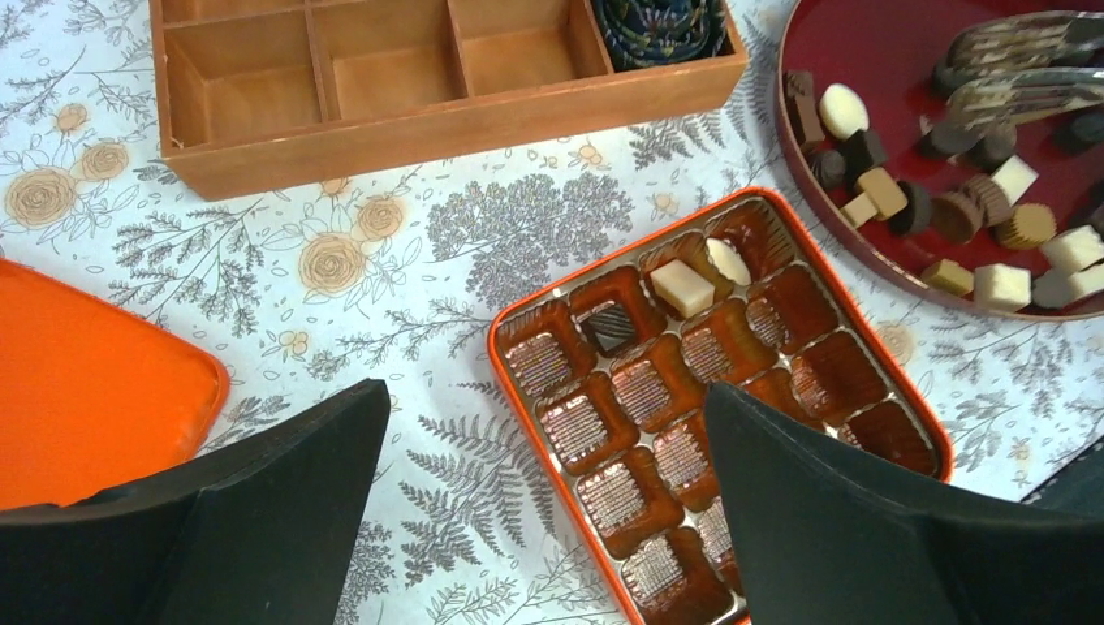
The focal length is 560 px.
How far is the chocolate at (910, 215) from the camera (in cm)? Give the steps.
Real span ~ 3.2 cm
Opposite edges: (906, 235), (918, 185)
Span in pixels = sqrt((918 - 906)**2 + (235 - 185)**2) = 51 px
Depth = focal length * real span / span in pixels = 560 * 3.2 / 51 = 35.1 cm
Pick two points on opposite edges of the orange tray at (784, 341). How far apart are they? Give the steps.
Real span ~ 18.3 cm
Opposite edges: (562, 499), (869, 327)
Span in pixels = sqrt((869 - 562)**2 + (499 - 327)**2) = 352 px
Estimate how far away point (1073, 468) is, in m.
0.337
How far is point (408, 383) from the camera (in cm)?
32.3
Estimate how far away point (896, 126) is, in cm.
39.2
